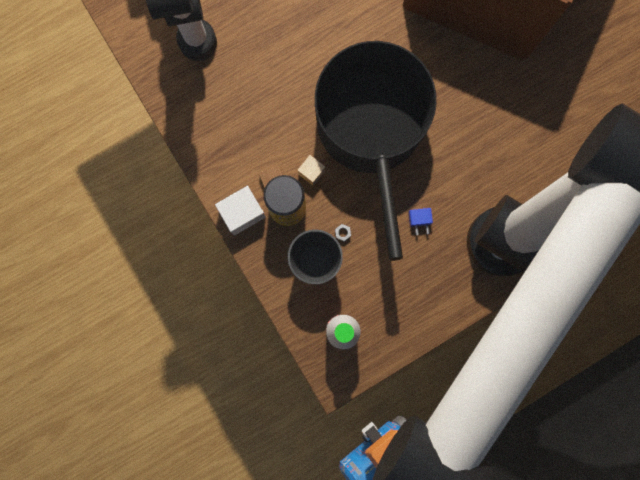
Q1. Say the depth of the cup at pixel x=315, y=256. I need it in centimetres.
A1. 111.9 cm.

Q2. How far is the spot at x=622, y=5 to the box at pixel x=240, y=210 in centimetres?
A2. 80.0 cm.

Q3. Find the distance between the can at pixel x=285, y=200 and the camera. I need it in centimetres.
A3. 101.1 cm.

Q4. Please tell me the depth of the spot at x=253, y=310 as seen from the camera. I need it in centimetres.
A4. 170.9 cm.

